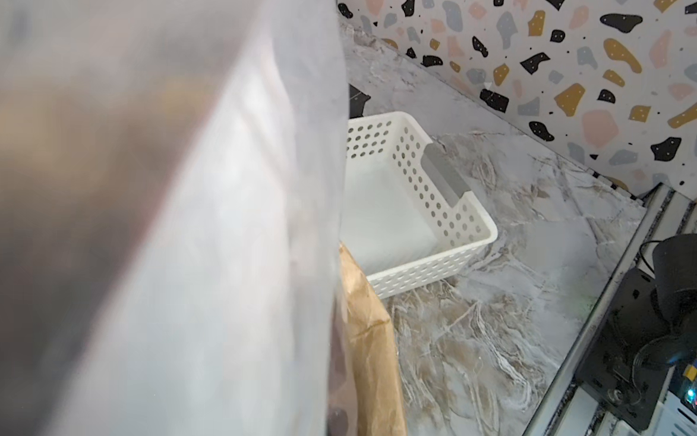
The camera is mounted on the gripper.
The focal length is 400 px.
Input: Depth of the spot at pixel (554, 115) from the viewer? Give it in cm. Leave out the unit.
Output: 76.6
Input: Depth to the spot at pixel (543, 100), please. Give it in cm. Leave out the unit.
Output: 76.3
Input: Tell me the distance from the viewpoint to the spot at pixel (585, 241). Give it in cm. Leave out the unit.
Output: 60.9
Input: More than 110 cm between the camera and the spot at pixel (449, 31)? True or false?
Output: false
